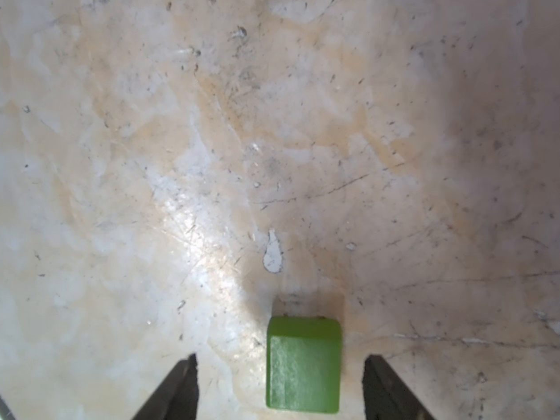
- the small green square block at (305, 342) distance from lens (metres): 0.119
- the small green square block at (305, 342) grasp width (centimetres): 2.9
